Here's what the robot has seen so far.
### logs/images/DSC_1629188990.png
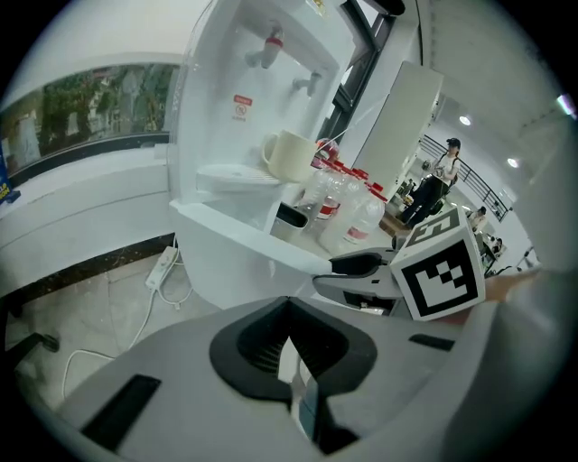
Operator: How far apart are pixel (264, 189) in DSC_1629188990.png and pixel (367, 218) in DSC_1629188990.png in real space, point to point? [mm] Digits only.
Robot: 642
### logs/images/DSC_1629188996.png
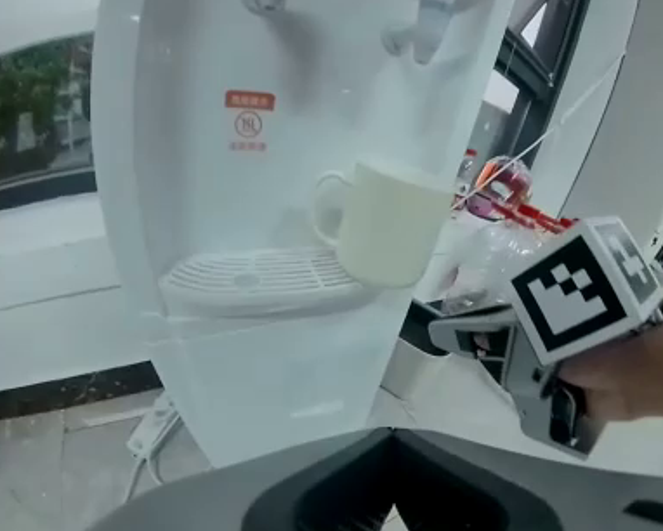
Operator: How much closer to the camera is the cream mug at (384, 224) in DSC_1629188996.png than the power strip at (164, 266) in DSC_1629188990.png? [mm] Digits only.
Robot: 228
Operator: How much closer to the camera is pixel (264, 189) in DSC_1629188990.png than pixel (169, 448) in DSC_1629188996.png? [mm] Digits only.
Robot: 149
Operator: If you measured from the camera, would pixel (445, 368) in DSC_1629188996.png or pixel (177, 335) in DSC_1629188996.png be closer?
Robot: pixel (177, 335) in DSC_1629188996.png
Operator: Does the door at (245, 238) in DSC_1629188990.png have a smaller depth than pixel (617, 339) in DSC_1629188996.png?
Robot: No.
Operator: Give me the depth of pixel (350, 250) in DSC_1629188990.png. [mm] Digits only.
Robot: 838
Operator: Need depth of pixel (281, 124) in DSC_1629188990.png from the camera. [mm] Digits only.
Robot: 247
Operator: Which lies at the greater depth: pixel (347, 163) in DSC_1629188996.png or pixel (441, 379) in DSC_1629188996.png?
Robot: pixel (441, 379) in DSC_1629188996.png
